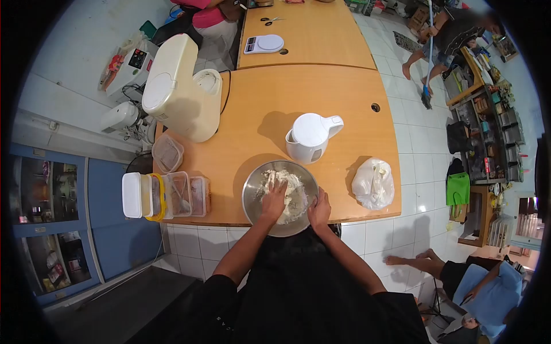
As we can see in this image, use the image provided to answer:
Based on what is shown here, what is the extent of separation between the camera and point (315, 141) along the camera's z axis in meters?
0.487

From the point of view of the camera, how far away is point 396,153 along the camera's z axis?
26.18 inches

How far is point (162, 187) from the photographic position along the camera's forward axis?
58.2 cm

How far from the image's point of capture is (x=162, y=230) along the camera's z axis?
4.482ft

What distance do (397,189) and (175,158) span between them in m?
0.989

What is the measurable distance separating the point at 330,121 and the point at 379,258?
1.390 metres

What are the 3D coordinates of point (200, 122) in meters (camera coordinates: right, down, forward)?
(-0.290, -0.207, 0.586)

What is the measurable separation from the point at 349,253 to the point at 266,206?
0.302m

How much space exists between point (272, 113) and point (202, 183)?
1.329 ft

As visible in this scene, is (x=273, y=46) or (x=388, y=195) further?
(x=273, y=46)

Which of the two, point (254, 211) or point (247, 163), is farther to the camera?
point (247, 163)

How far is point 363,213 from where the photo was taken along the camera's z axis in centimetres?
65.8

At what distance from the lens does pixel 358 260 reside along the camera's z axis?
392 millimetres

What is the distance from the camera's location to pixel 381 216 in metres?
0.660

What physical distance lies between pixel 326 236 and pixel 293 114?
0.503m

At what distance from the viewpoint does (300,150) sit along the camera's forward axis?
0.662 metres

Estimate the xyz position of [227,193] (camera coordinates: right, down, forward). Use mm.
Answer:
(-213, 60, 706)

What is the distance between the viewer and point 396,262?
1.231m

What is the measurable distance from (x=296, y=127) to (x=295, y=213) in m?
0.334

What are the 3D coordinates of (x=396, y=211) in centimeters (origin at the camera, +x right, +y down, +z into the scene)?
(52.9, 14.6, 65.8)
